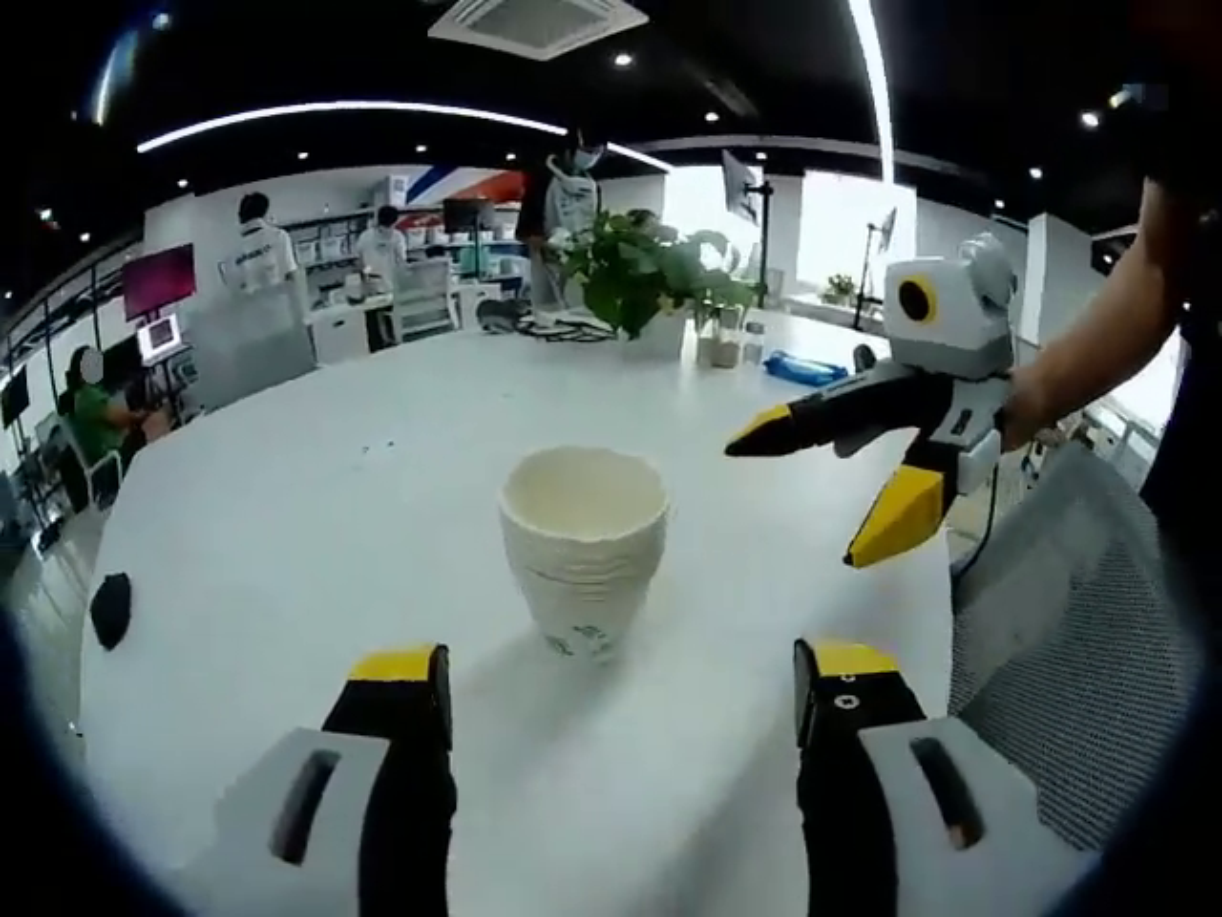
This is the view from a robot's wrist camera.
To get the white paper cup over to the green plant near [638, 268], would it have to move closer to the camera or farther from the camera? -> Farther.
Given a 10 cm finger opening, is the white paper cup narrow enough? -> Yep.
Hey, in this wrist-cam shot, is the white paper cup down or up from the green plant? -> Down.
